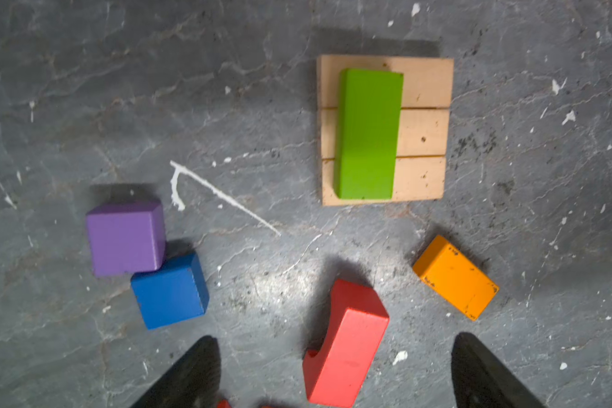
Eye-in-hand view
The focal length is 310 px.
<question>up/down in my cam frame to face the long red block at <336, 367></question>
<answer>Pointing the TCP at the long red block at <336, 367> means moving it in the image down.</answer>
<question>Would you need to slide right to line up with the green block at <366, 142>?</question>
<answer>yes</answer>
<question>From the wrist cam's point of view, where is the purple cube at <126, 228> relative to the gripper's aim, horizontally and vertically? I need it in cm.</question>
<answer>Lining the jaws up with the purple cube at <126, 228> requires a translation of 10.1 centimetres left and 0.1 centimetres up.</answer>
<question>16 centimetres forward along the gripper axis — would that still leave it short of the purple cube at <126, 228>?</question>
<answer>no</answer>
<question>What is the separation between the fingertips and the blue cube at <172, 292>? I need it in cm.</question>
<answer>Distance from the fingertips to the blue cube at <172, 292>: 10.9 centimetres.</answer>
<question>The orange block at <445, 270>: left or right of the hand?</question>
<answer>Measured against the claw, the orange block at <445, 270> lies right.</answer>
<question>What vertical jog, in the end effector's frame, puts the fingertips in line with the green block at <366, 142>? I need it in cm.</question>
<answer>The up/down move of the end effector in its own frame that lines it up with the green block at <366, 142> is 3.5 centimetres up.</answer>
